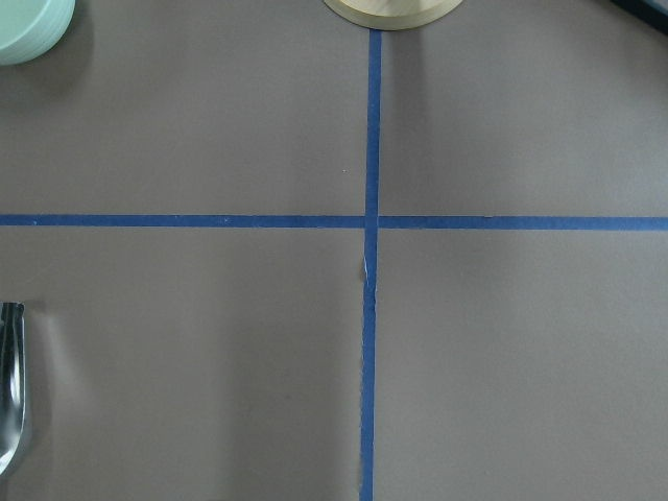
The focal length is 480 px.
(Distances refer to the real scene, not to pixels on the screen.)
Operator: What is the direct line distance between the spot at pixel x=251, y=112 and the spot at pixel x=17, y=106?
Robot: 21.2 centimeters
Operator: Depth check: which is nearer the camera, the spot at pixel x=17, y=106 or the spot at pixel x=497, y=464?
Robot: the spot at pixel x=497, y=464
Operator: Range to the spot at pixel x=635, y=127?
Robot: 36.5 centimeters
